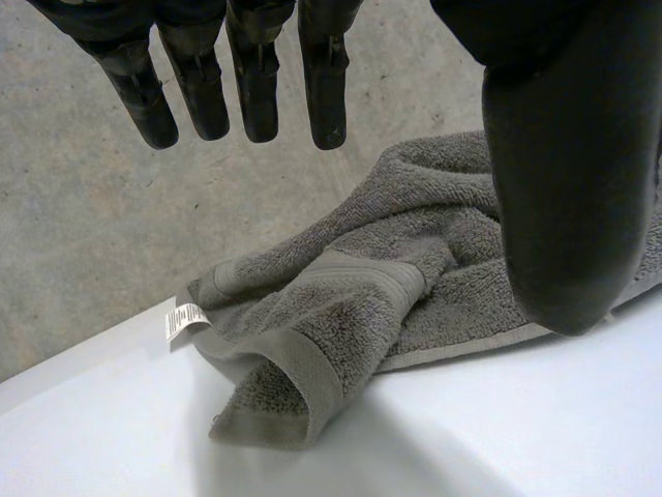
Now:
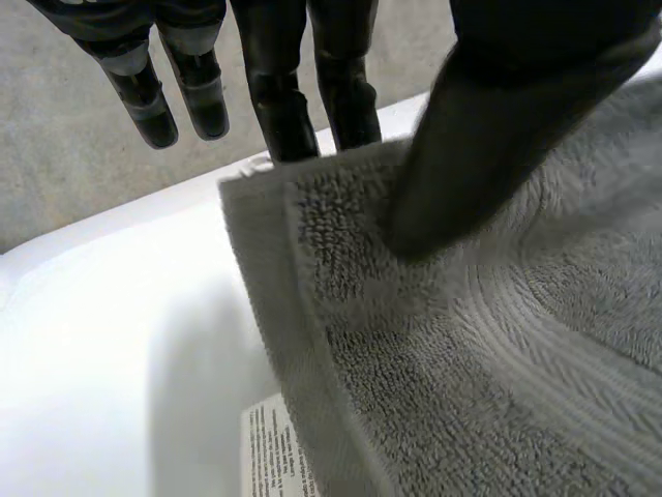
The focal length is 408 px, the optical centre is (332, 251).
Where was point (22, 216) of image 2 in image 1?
out of view
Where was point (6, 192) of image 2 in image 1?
out of view
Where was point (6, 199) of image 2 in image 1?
out of view
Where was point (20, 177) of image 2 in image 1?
out of view
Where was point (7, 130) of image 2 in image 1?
out of view
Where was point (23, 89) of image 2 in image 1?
out of view
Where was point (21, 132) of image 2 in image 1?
out of view
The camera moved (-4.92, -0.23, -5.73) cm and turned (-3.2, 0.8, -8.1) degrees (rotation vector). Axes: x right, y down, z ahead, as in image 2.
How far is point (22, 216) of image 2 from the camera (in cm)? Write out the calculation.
In image 1: out of view, so can't triangulate
Estimated depth ≈ 52.5 cm
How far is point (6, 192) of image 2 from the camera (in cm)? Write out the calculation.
In image 1: out of view, so can't triangulate
Estimated depth ≈ 51.2 cm
